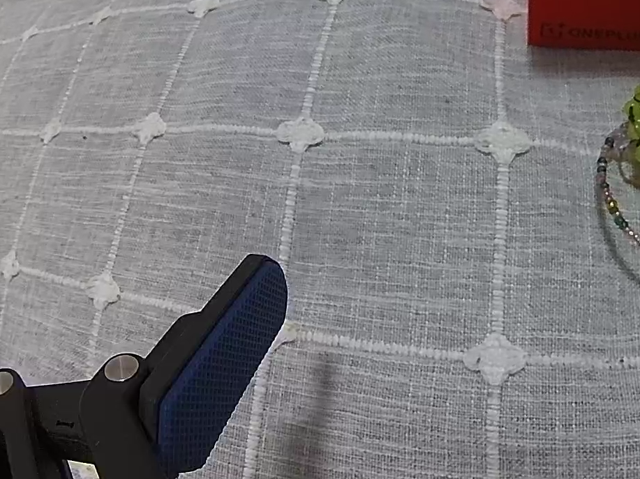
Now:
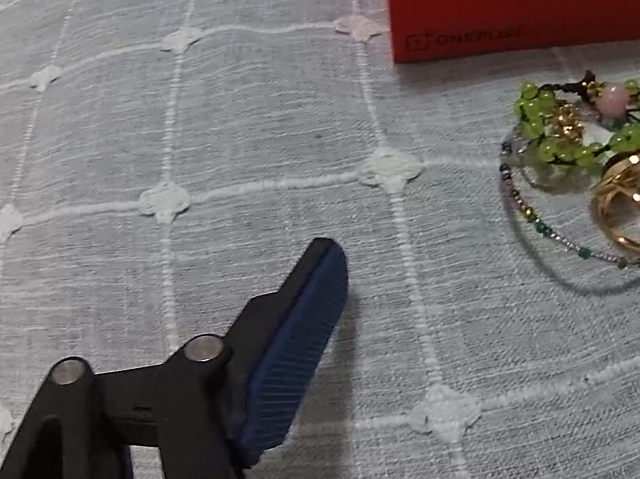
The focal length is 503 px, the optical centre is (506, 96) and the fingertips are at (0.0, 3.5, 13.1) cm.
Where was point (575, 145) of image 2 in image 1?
out of view
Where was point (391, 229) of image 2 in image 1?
[493, 194]
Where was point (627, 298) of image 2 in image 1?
out of view
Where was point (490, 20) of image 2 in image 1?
[621, 22]
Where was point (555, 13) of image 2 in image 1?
out of view
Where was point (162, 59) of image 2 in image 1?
[317, 7]
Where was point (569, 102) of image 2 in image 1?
out of view
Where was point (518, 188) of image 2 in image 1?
[610, 181]
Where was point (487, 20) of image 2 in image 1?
[618, 21]
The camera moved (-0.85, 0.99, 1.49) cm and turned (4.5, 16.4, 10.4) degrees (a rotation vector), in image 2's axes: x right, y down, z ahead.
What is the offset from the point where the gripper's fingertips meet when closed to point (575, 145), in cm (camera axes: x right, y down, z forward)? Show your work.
Same point in image 1: out of view, so can't triangulate
Estimated depth ~ 14.1 cm
Right of the camera = (x - centre x) * depth / focal length = (575 - 506) * 14.1 / 503 = 1.9 cm
Down from the camera = (y - centre y) * depth / focal length = (145 - 96) * 14.1 / 503 = 1.4 cm
From the fingertips = (right, down, depth) - fingertips = (1.9, 1.4, 14.1) - (0.0, 3.5, 13.1) = (1.9, -2.1, 1.0) cm
Between the fingers? no
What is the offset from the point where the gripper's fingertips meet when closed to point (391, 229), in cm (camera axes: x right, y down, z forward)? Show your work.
Same point in image 1: (493, 194)
Lens distortion: too large to triangulate
Estimated depth ~ 12.3 cm
Right of the camera ~ -2.9 cm
Down from the camera ~ 3.4 cm
From the fingertips = (right, down, depth) - fingertips = (-2.9, 3.4, 12.3) - (0.0, 3.5, 13.1) = (-2.9, -0.1, -0.8) cm
Between the fingers? maybe
